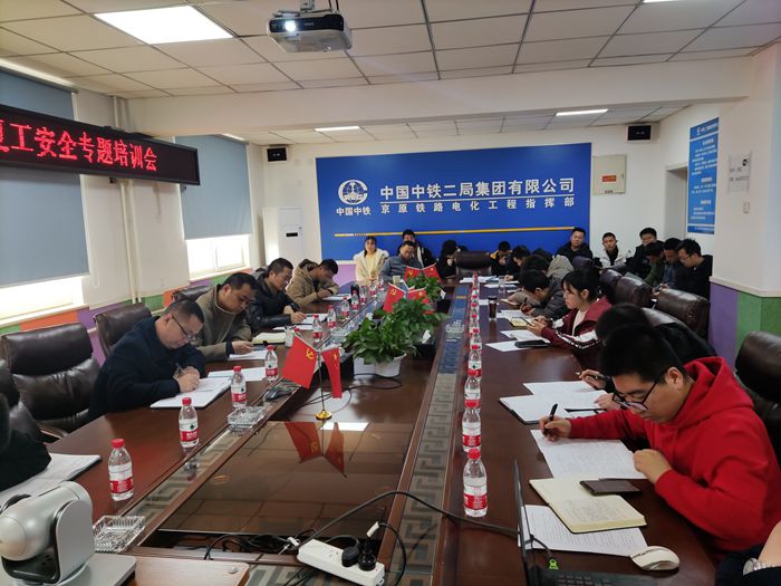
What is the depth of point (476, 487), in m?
1.570
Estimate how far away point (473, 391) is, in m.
2.438
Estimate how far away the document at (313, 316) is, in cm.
495.8
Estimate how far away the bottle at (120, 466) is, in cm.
177.6
